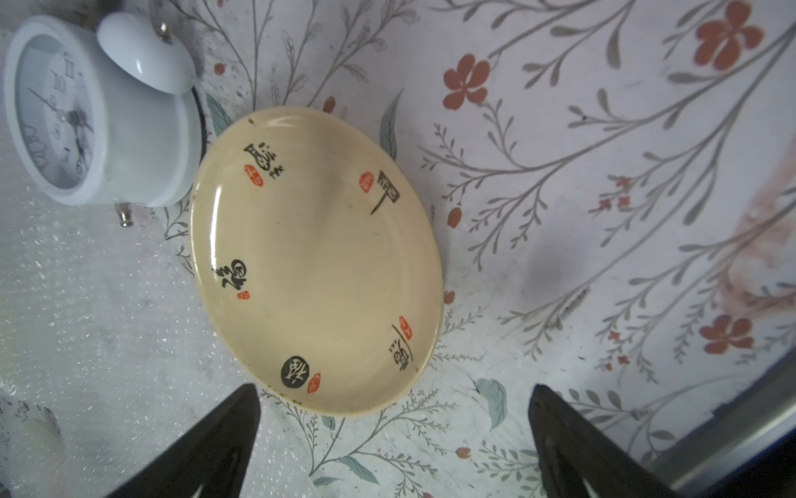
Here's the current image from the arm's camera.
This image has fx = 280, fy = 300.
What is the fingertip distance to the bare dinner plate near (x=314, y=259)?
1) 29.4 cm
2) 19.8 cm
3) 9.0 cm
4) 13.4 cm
3) 9.0 cm
